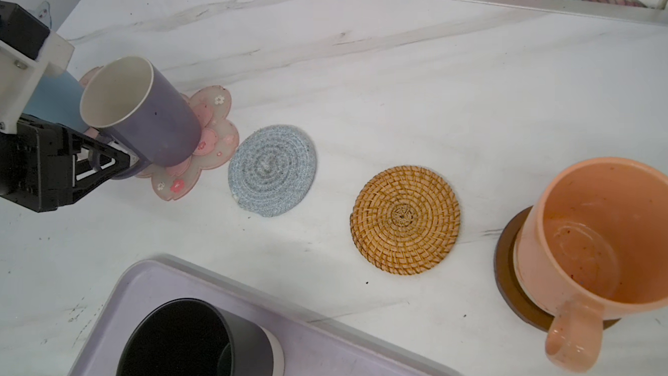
### What's the minimum gripper opening that fits around the purple-grey cup at (x=124, y=100), in centimetres? No need to be exact. Leave out the unit.
8

